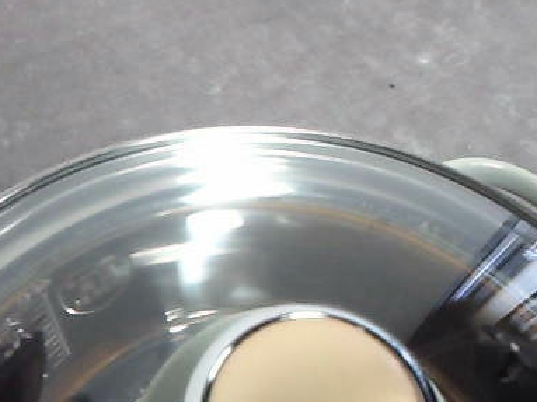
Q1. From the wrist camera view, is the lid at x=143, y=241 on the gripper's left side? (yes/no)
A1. Yes.

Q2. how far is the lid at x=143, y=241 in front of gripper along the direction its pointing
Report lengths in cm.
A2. 7.1 cm forward.

